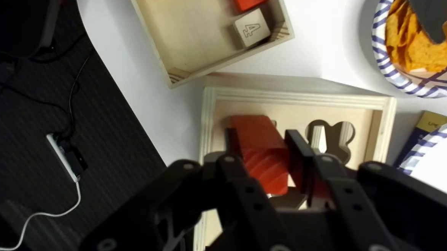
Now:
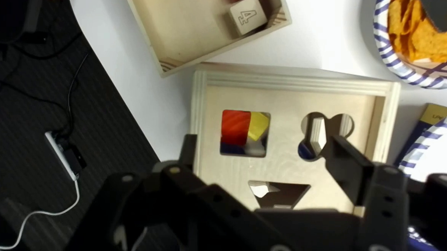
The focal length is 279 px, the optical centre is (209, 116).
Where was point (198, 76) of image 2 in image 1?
[208, 92]
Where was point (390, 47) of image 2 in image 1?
[388, 58]
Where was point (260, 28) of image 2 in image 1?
[264, 40]
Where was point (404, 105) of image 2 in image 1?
[402, 112]
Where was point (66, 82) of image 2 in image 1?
[67, 85]
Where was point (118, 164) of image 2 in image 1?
[119, 166]
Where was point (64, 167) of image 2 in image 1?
[66, 169]
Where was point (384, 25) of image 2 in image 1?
[382, 38]
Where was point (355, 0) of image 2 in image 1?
[354, 12]
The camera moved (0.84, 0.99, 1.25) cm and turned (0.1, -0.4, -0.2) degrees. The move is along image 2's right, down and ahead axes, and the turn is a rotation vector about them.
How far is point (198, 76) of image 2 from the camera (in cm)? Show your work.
In image 1: (208, 92)
Lens distortion: small
Corrected for the turn = (208, 92) rotated by (-0.1, 0.4, 0.2) degrees = (210, 92)
Disparity in y = 92 − 76 = 16 px
Pixels from centre = 92 − 116 = -24 px
Depth = (focal length × move down − pixels from centre × move ahead) ÷ disparity = (279 × 0.99 − (-24) × 1.25) ÷ 16 = (276.21 − (-30)) ÷ 16 = 306.21 ÷ 16 = 19.1 cm
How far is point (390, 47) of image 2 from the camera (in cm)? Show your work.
In image 1: (388, 58)
Lens distortion: small
Corrected for the turn = (388, 58) rotated by (-0.1, 0.4, 0.2) degrees = (391, 59)
Disparity in y = 59 − 47 = 12 px
Pixels from centre = 59 − 116 = -57 px
Depth = (focal length × move down − pixels from centre × move ahead) ÷ disparity = (279 × 0.99 − (-57) × 1.25) ÷ 12 = (276.21 − (-71.25)) ÷ 12 = 347.46 ÷ 12 = 29.0 cm
